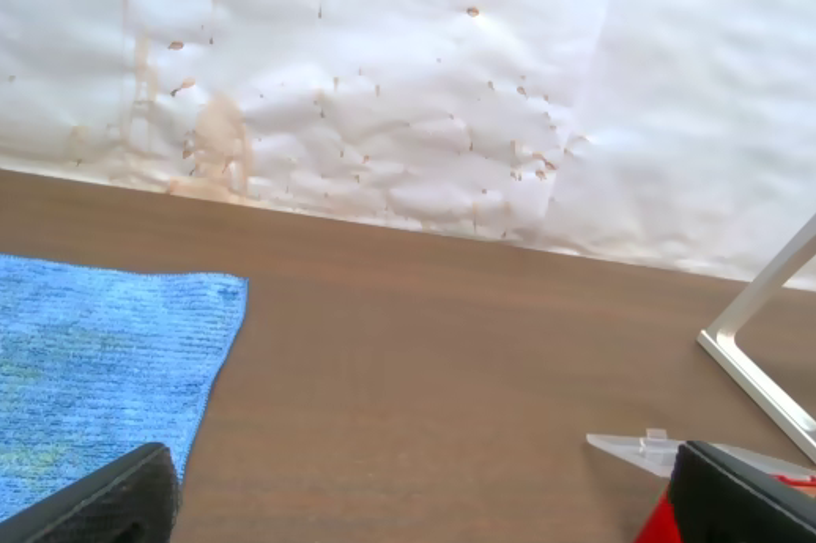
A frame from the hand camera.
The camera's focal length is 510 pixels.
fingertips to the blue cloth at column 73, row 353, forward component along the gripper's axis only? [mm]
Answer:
Close to 194 millimetres.
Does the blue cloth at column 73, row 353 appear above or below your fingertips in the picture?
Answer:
The blue cloth at column 73, row 353 appears above the fingertips in the picture.
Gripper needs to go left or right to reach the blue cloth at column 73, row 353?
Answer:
Left!
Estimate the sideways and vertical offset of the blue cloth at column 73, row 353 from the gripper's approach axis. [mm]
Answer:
It's 237 millimetres left and 116 millimetres down.
